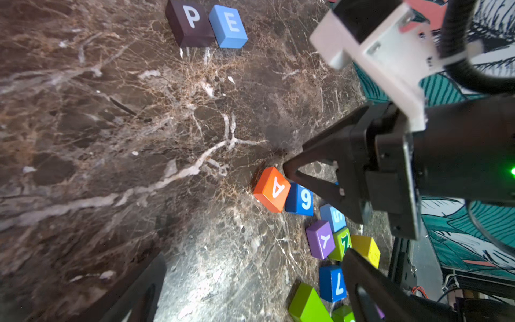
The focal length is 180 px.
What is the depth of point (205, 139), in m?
0.153
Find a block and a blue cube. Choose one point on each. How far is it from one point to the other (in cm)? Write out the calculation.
Block: pixel (272, 187), depth ≈ 16.8 cm
Blue cube: pixel (333, 290), depth ≈ 19.5 cm
Gap across the image ≈ 12.9 cm
Depth gap = 19.5 - 16.8 = 2.7 cm
Distance = √(gap across the image² + depth gap²) = √(12.9² + 2.7²) = 13.2 cm
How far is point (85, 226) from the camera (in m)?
0.099
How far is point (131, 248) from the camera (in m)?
0.109
